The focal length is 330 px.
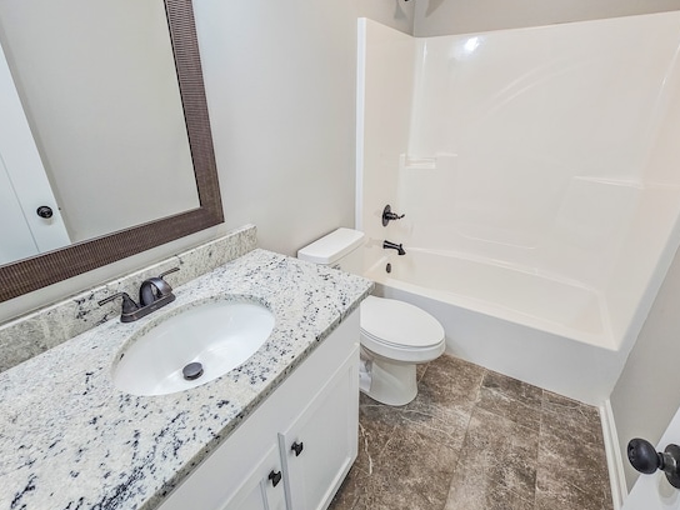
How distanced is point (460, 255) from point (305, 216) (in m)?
1.40

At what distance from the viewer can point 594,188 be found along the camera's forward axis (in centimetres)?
200

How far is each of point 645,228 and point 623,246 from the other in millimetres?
283

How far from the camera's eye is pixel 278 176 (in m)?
1.36

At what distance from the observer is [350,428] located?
3.96ft

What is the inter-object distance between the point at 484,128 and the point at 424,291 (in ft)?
3.84

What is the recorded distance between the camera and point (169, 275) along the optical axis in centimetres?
100

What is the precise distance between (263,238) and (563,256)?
1956mm

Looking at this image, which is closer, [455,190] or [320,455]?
[320,455]

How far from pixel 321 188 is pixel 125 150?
0.91 m

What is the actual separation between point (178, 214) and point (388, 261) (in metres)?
1.56

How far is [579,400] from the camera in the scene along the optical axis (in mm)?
1730

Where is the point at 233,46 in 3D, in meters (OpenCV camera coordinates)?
(-0.35, -0.69, 1.05)

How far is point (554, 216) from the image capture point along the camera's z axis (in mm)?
2162

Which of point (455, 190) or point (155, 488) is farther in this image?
point (455, 190)

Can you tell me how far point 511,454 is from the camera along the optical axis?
4.81ft

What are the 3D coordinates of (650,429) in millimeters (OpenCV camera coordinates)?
(1051, 590, 1176)

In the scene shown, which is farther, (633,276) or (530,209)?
(530,209)

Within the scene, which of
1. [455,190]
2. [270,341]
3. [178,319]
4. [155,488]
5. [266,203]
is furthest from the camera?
[455,190]

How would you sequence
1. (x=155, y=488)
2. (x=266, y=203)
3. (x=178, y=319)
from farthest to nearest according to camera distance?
1. (x=266, y=203)
2. (x=178, y=319)
3. (x=155, y=488)

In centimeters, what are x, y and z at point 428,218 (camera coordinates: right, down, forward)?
(65, -28, 247)

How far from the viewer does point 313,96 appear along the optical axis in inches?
56.3

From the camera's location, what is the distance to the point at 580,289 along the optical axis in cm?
213
